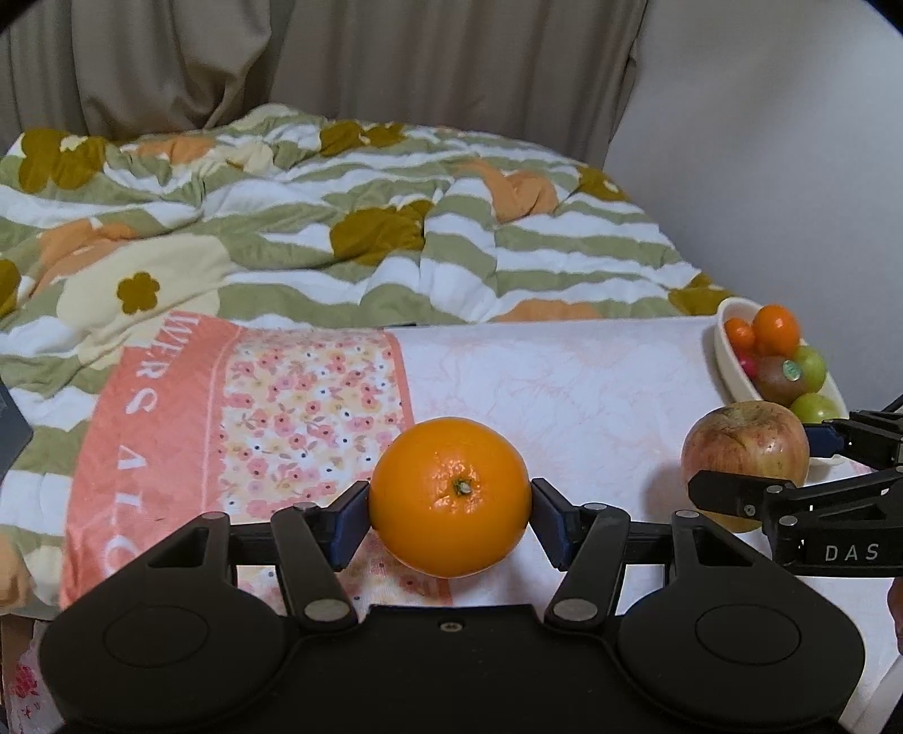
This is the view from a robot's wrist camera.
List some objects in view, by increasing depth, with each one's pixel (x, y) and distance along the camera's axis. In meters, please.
pink floral cloth: [249, 425]; 0.211 m
brown kiwi fruit: [779, 380]; 0.284 m
white bowl: [739, 385]; 0.285 m
green striped floral blanket: [276, 216]; 0.612 m

